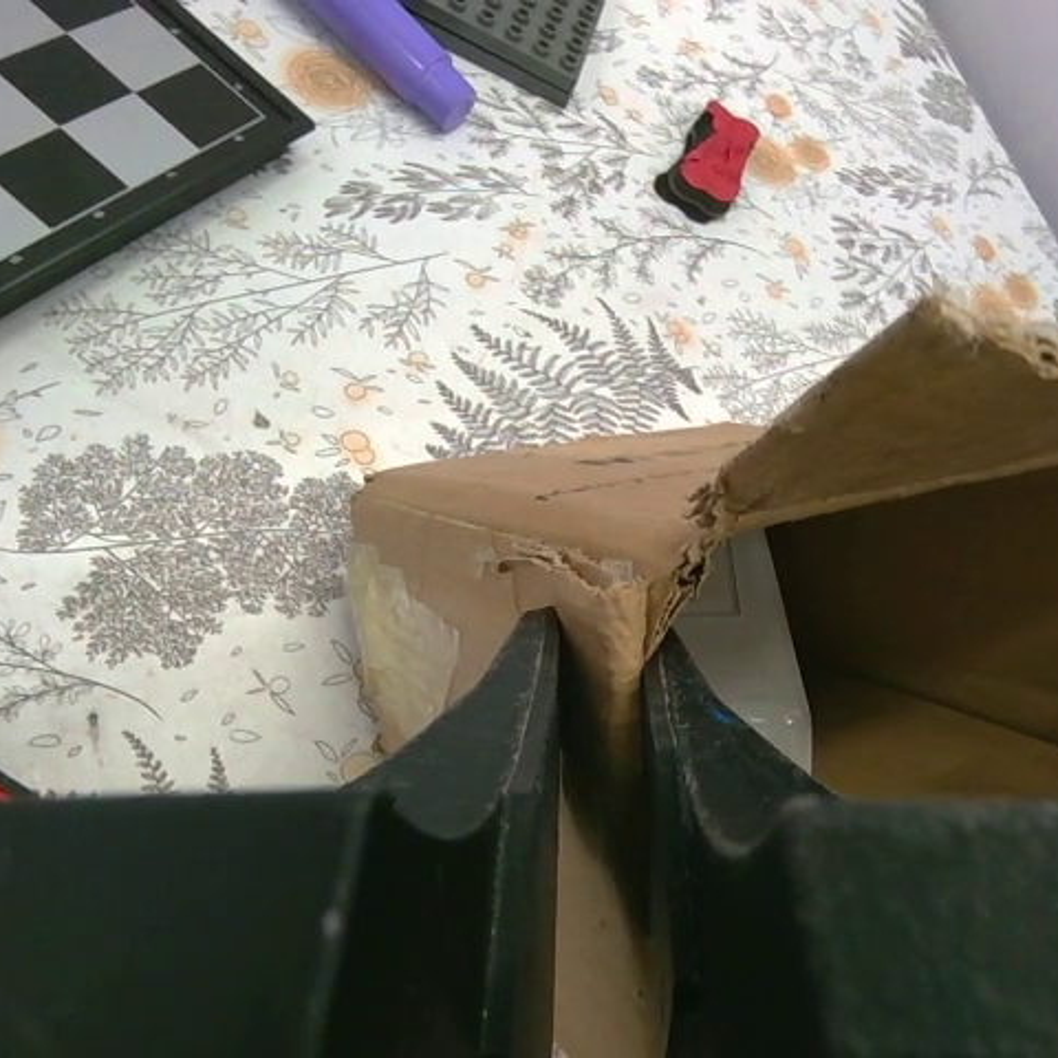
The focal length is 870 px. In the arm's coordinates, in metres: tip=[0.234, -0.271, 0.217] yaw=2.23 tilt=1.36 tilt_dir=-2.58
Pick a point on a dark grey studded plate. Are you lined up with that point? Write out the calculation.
Dark grey studded plate: pixel (532, 42)
Going straight down, the gripper lands at: (607, 641)
Gap right in the image ≈ 0.025 m (as if seen from straight overhead; perspective puts the point's pixel left of the landing spot)
Gap up in the image ≈ 0.389 m
Image right, in the arm's axes = (cos(yaw), sin(yaw)) = (cos(2.23), sin(2.23)) = (-0.612, 0.790)
Image up, in the arm's axes = (-sin(yaw), cos(yaw)) = (-0.790, -0.612)
Move = gap right × image right + gap up × image up = 0.025 × (-0.612, 0.790) + 0.389 × (-0.790, -0.612) = (-0.323, -0.218) m
Goal = tip + move = (0.234, -0.271) + (-0.323, -0.218) = (-0.089, -0.489) m
Length of the move = √((-0.323)² + (-0.218)²) = 0.390 m
Lined up (within 0.02 m)? 0.390 ≥ 0.02, so no
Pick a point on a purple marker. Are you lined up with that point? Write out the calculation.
Purple marker: pixel (424, 78)
Going straight down, the gripper lands at: (607, 641)
Gap right in the image ≈ -0.027 m
Gap up in the image ≈ 0.334 m
Image right, in the arm's axes = (cos(yaw), sin(yaw)) = (cos(2.23), sin(2.23)) = (-0.612, 0.790)
Image up, in the arm's axes = (-sin(yaw), cos(yaw)) = (-0.790, -0.612)
Move = gap right × image right + gap up × image up = -0.027 × (-0.612, 0.790) + 0.334 × (-0.790, -0.612) = (-0.247, -0.226) m
Goal = tip + move = (0.234, -0.271) + (-0.247, -0.226) = (-0.013, -0.497) m
Length of the move = √((-0.247)² + (-0.226)²) = 0.335 m
Lined up (within 0.02 m)? 0.335 ≥ 0.02, so no
